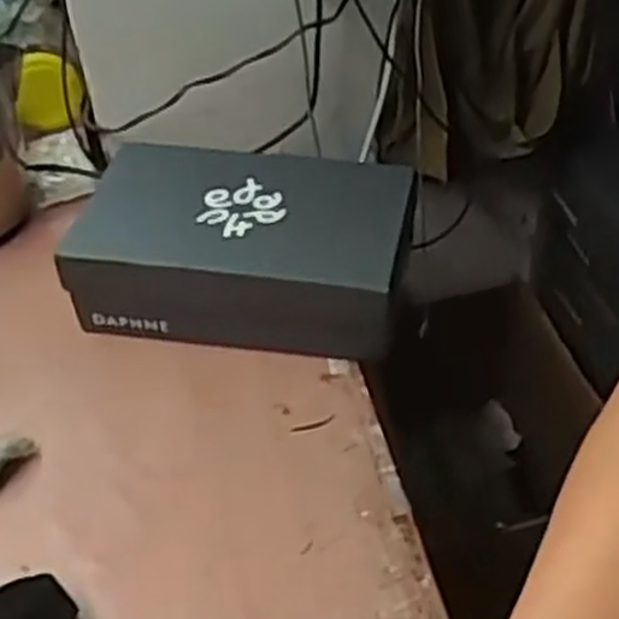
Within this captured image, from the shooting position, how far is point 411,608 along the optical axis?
661 mm

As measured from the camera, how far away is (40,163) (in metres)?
1.057

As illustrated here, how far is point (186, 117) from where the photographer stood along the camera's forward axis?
1014 millimetres

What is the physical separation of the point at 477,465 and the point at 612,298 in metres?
0.542

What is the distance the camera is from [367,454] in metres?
0.770

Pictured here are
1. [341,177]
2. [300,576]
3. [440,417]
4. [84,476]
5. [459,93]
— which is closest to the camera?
[300,576]

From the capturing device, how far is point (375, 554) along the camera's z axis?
692 mm

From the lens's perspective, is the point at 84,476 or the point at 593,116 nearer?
the point at 84,476

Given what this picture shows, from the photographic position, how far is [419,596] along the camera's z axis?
66.7 cm

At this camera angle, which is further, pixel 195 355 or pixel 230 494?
pixel 195 355

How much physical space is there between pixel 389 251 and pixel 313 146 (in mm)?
371

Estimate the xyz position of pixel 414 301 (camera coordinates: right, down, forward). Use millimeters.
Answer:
(144, -11, 1265)

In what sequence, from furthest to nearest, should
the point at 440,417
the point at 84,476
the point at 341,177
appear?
the point at 440,417 → the point at 341,177 → the point at 84,476

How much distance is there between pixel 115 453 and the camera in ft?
2.620

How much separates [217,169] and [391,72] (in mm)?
250

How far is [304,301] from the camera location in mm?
806

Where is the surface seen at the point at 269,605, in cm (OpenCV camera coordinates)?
(-2.9, 21.4, 67.3)

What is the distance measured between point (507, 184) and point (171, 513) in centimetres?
66.2

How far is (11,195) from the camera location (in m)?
1.021

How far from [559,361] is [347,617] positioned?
2.232ft

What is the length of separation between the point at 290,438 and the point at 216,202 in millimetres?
230

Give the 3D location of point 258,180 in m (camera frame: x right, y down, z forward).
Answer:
(-0.048, -0.121, 0.876)

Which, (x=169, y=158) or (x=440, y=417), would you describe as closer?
(x=169, y=158)
